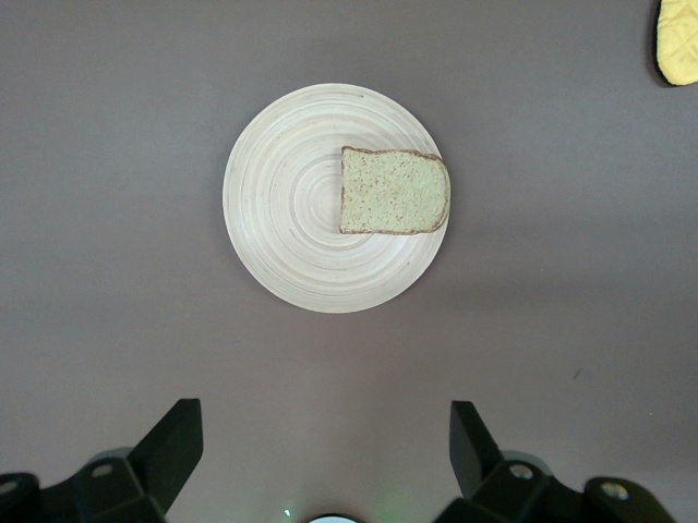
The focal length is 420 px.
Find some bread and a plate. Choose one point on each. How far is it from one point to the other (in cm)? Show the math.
Bread: pixel (396, 191), depth ≈ 55.0 cm
Plate: pixel (281, 182), depth ≈ 57.8 cm
Offset across the image ≈ 15.5 cm
Depth offset = 57.8 - 55.0 = 2.8 cm
Straight-line distance = √(offset across the image² + depth offset²) = √(15.5² + 2.8²) = 15.8 cm
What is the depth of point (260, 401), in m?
0.66
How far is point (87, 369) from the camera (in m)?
0.66
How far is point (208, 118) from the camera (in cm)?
58.0
